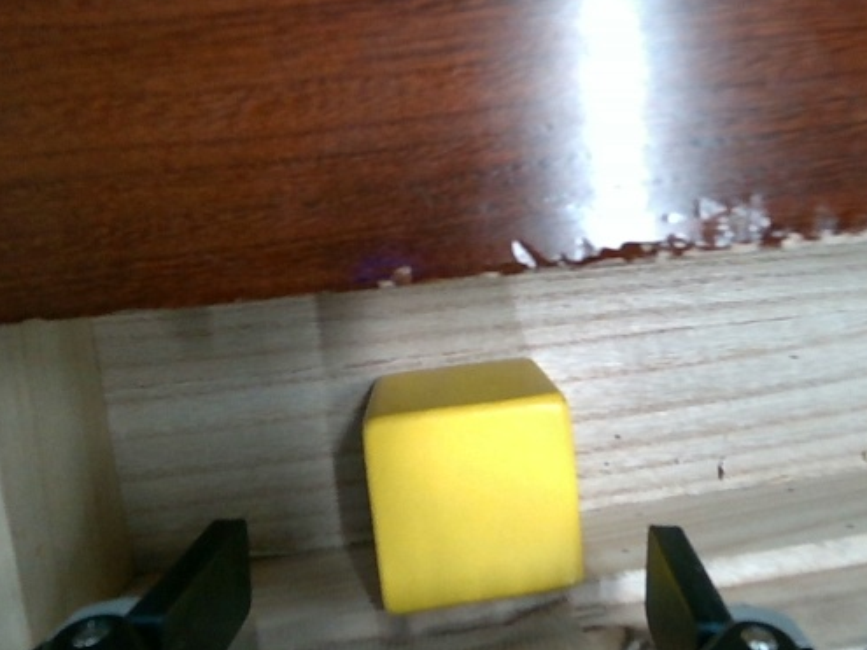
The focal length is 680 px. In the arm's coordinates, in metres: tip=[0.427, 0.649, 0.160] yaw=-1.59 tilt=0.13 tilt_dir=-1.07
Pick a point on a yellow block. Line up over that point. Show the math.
Yellow block: pixel (468, 442)
Spot straight below the gripper: (453, 542)
Error right in the picture ~ 0.003 m
Error up in the picture ~ 0.026 m
Picture right, in the arm's axes = (cos(yaw), sin(yaw)) = (cos(-1.59), sin(-1.59)) = (-0.019, -1.000)
Picture up, in the arm's axes = (-sin(yaw), cos(yaw)) = (1.000, -0.019)
Move = error right * picture right + error up * picture up = 0.003 * (-0.019, -1.000) + 0.026 * (1.000, -0.019) = (0.026, -0.003) m
Target = tip + move = (0.427, 0.649) + (0.026, -0.003) = (0.453, 0.646) m
Length of the move = sqrt(0.026**2 + (-0.003)**2) = 0.026 m
Lined up to begin with (within 0.02 m)? 0.026 >= 0.02, so no
